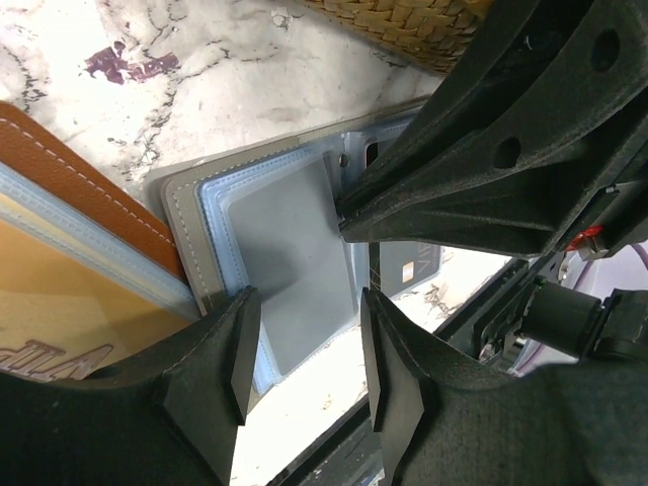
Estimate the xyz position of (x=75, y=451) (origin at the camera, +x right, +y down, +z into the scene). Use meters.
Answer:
(-0.031, 0.025, 0.049)

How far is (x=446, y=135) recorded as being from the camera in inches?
5.35

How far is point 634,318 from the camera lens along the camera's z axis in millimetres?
327

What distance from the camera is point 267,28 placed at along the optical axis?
136mm

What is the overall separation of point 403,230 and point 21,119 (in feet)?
0.414

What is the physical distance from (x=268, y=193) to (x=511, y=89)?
87mm

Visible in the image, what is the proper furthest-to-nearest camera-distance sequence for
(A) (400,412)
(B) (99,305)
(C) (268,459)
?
(C) (268,459) > (B) (99,305) > (A) (400,412)

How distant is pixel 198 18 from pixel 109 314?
0.093m

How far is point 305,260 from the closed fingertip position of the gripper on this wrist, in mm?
24

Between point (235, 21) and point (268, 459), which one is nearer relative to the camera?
point (235, 21)

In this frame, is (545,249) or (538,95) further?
(545,249)

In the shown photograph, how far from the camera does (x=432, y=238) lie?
0.164 metres

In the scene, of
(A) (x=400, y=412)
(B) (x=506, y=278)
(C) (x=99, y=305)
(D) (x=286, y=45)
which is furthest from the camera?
(B) (x=506, y=278)

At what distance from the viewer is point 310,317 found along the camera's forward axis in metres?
0.181

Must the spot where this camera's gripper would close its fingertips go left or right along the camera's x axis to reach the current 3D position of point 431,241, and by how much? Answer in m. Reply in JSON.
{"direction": "right", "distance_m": 0.050}

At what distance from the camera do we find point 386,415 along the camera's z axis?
0.328ft

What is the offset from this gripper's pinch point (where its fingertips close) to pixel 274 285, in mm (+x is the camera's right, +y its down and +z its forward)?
(-14, -4, 11)

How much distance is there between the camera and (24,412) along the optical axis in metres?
0.041

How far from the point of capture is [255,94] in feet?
0.460

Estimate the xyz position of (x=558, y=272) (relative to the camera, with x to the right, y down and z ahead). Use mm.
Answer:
(269, 29, 459)

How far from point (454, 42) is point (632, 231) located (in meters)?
0.088

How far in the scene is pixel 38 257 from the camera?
0.099 meters

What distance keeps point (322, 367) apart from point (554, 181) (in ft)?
0.476

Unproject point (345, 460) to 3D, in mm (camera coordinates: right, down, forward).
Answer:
(12, 144, 268)

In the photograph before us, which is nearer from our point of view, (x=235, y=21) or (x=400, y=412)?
(x=400, y=412)

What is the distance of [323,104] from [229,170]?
5.3 cm

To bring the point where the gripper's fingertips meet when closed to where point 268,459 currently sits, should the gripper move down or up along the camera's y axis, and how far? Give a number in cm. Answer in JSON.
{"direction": "down", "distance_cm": 9.3}
